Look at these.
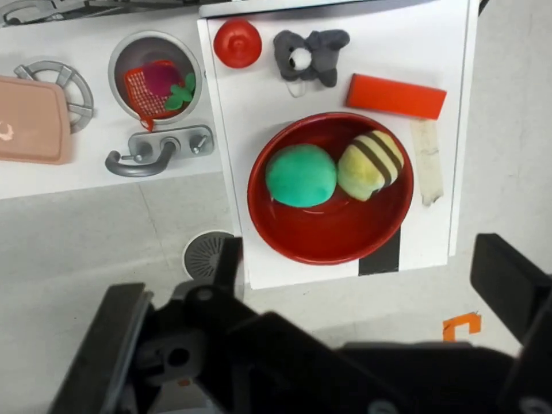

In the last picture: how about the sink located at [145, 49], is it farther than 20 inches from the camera yes
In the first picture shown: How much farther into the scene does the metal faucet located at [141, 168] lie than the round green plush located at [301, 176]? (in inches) roughly 11.3 inches
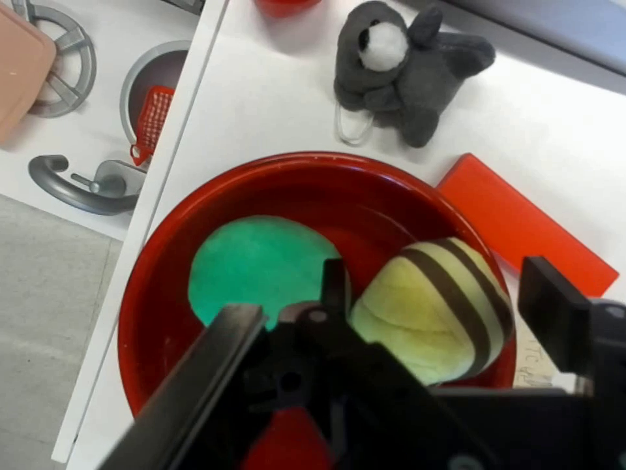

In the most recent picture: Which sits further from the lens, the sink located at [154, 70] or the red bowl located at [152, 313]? the sink
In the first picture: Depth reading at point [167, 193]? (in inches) roughly 52.6 inches
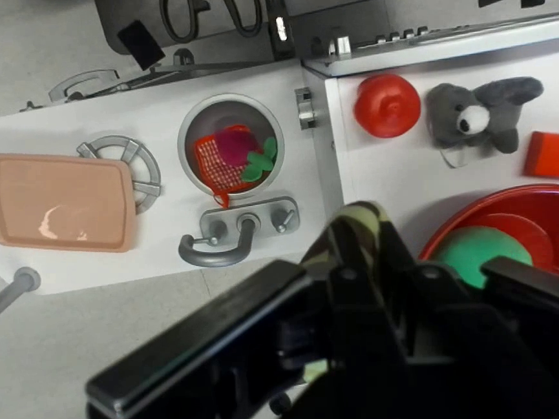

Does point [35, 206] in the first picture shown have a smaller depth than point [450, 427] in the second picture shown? no
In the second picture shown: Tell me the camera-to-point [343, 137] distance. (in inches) roughly 9.0 inches
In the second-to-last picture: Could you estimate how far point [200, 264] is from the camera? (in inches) roughly 7.5 inches
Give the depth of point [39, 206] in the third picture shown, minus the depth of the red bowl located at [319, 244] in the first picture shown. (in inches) 11.7 inches
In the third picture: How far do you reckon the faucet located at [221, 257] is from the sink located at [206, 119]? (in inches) roughly 9.1 inches
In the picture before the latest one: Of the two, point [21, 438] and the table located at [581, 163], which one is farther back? point [21, 438]
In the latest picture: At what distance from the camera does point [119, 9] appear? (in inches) roughly 17.0 inches
